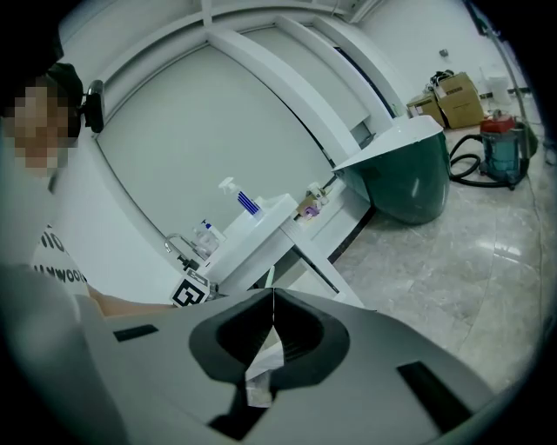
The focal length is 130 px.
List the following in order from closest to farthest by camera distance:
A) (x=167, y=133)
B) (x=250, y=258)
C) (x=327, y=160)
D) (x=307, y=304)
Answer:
(x=307, y=304) → (x=250, y=258) → (x=167, y=133) → (x=327, y=160)

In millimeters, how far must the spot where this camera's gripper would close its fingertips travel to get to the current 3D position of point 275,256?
281

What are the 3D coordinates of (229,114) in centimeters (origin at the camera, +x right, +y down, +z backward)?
(-38.2, -88.1, -85.1)

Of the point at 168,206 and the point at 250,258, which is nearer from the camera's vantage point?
the point at 250,258

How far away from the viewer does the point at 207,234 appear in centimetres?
72.0

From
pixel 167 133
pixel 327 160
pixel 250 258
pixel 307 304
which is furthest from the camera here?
pixel 327 160

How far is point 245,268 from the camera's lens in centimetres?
36.1

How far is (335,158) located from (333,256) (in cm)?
87.9

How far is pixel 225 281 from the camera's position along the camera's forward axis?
1.145ft

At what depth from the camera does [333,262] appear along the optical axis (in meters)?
0.997

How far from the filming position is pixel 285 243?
385 mm

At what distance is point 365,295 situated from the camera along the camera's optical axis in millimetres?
599

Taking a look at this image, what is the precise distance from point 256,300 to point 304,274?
39.7 centimetres

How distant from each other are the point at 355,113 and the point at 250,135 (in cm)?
122.0

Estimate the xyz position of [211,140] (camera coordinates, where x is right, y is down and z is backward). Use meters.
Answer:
(-0.504, -0.637, -0.853)

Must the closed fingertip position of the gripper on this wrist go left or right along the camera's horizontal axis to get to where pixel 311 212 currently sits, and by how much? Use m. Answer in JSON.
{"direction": "right", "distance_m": 0.263}

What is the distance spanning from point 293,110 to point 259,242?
4.073 feet

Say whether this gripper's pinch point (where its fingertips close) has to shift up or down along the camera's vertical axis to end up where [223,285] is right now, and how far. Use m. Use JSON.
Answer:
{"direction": "down", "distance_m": 0.129}

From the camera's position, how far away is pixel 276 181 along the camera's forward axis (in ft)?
3.420

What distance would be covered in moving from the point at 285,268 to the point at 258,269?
115 millimetres

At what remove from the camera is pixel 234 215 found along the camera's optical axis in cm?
97.6

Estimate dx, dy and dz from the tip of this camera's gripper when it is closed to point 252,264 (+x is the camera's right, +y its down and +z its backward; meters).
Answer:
(-0.061, 0.066, -0.258)

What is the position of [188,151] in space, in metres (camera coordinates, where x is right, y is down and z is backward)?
(-0.669, -0.544, -0.818)

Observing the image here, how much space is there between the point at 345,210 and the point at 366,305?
26.68 inches

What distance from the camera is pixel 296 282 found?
439 millimetres

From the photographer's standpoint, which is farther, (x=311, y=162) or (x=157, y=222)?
(x=311, y=162)
